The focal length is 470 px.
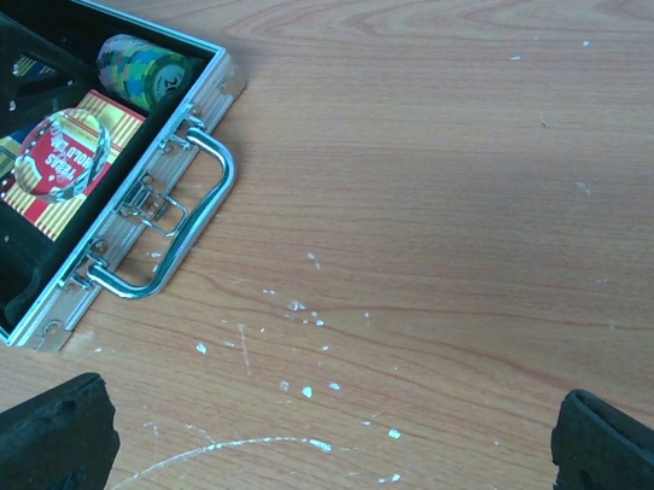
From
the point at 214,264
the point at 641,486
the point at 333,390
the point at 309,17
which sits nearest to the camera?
the point at 641,486

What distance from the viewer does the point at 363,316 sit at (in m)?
0.231

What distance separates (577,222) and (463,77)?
0.337ft

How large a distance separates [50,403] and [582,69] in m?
0.272

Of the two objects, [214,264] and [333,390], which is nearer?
[333,390]

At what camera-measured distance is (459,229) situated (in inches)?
9.16

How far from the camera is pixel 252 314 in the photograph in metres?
0.249

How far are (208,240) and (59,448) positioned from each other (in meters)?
0.199

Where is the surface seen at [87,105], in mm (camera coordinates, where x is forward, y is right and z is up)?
(302, -154, 90)

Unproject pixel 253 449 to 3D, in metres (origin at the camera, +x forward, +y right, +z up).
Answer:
(0.224, -0.035, -0.097)

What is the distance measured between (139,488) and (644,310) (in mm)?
248

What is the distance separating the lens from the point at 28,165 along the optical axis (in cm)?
29.1

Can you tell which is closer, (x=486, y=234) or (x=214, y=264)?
(x=486, y=234)

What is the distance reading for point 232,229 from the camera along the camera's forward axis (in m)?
0.272

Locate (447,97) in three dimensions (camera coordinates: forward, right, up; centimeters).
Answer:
(26.2, 6.7, 8.2)

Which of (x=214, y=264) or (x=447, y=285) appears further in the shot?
(x=214, y=264)

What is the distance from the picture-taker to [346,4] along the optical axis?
30.9cm

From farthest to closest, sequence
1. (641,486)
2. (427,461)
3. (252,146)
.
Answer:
1. (252,146)
2. (427,461)
3. (641,486)

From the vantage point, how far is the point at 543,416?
0.636 feet

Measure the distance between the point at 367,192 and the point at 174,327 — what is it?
12.9 cm

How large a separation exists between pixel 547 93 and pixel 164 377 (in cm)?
25.1

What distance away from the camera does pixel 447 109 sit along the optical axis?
25.9cm

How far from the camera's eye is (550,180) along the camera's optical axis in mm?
228
